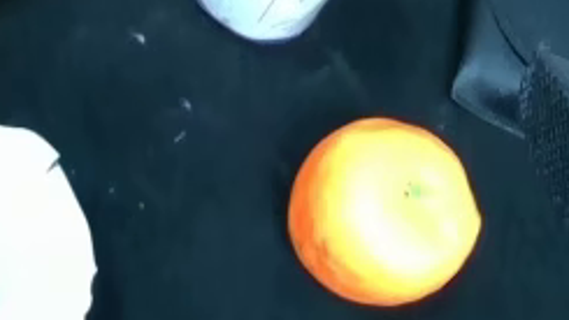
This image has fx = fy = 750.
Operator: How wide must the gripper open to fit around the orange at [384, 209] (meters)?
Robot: ~0.077m
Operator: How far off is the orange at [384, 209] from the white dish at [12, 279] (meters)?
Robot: ~0.138m
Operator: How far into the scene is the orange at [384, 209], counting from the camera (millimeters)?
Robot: ~283mm
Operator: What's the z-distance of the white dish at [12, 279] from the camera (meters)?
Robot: ~0.255m
